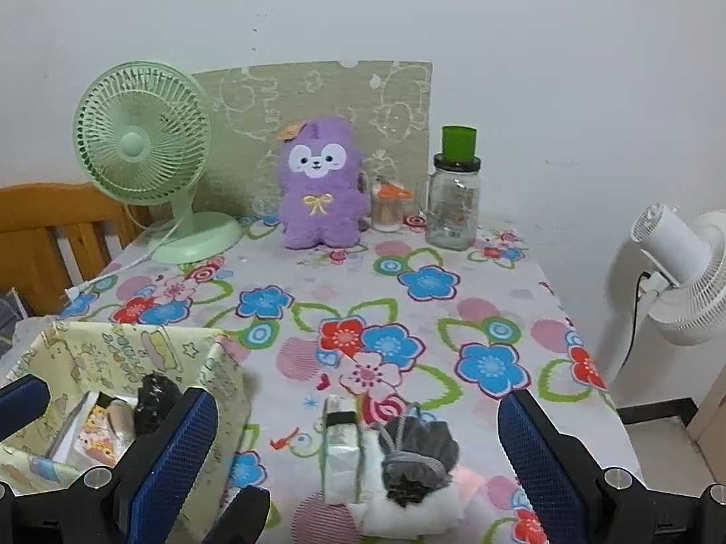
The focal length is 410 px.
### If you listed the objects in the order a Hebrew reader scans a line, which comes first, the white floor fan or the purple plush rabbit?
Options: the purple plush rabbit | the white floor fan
the white floor fan

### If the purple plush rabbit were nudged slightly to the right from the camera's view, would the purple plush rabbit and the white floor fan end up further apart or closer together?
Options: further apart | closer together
closer together

